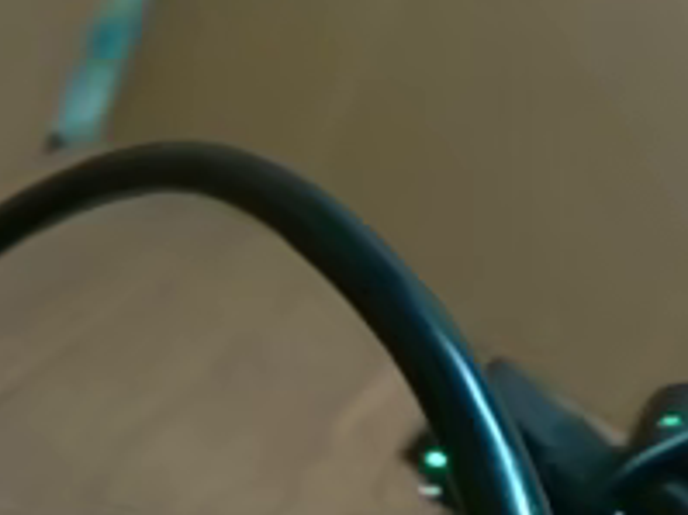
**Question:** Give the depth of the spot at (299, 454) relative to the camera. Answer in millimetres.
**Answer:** roughly 896 mm

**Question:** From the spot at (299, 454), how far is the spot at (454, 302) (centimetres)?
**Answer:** roughly 28.1 cm

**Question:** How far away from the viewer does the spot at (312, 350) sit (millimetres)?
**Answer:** roughly 1019 mm

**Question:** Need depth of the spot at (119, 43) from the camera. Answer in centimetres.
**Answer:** roughly 112.3 cm

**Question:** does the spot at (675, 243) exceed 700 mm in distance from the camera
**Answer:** yes

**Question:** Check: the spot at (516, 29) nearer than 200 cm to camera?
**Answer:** yes

